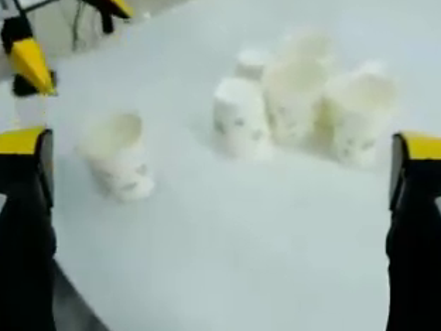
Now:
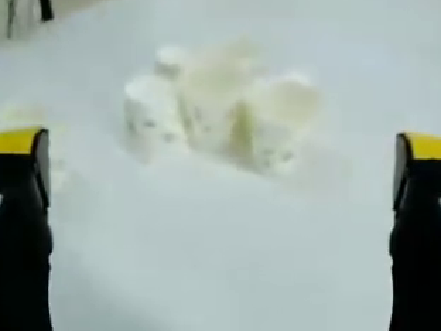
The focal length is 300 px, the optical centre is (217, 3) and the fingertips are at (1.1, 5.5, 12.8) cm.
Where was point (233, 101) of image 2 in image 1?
[316, 96]
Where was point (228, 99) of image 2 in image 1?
[310, 95]
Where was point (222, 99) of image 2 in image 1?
[305, 95]
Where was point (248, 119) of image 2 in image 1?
[329, 113]
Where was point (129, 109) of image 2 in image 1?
[218, 111]
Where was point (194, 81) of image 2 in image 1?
[276, 79]
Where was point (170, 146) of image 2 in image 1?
[258, 143]
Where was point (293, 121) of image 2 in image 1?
[373, 112]
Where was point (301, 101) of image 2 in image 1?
[380, 92]
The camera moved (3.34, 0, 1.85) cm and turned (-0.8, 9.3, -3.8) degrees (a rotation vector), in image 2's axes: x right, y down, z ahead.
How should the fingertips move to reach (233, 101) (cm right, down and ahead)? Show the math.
Match in image 1: (316, 96)
Lens distortion: too large to triangulate
Estimated depth ≈ 28.5 cm
Right of the camera ≈ 1.6 cm
Down from the camera ≈ 9.7 cm
From the fingertips = (right, down, depth) - fingertips = (1.6, 9.7, 28.5) - (1.1, 5.5, 12.8) = (0.5, 4.2, 15.7) cm
Between the fingers? no
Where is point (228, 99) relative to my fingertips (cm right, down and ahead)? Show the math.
Match in image 1: (310, 95)
Lens distortion: too large to triangulate
Estimated depth ≈ 28.4 cm
Right of the camera ≈ 1.0 cm
Down from the camera ≈ 9.5 cm
From the fingertips = (right, down, depth) - fingertips = (1.0, 9.5, 28.4) - (1.1, 5.5, 12.8) = (-0.1, 4.0, 15.6) cm
Between the fingers? no
